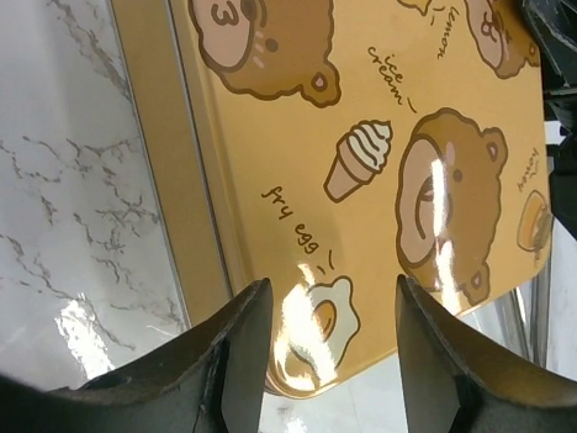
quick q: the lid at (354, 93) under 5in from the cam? No.
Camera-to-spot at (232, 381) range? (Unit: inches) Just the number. 3.8
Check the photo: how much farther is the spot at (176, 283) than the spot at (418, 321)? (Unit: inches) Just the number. 4.1
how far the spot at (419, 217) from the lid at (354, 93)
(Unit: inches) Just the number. 2.4
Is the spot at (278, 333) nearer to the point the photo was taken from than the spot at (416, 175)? Yes.
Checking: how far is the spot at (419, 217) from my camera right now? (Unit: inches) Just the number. 8.1
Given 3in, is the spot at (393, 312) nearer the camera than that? No.
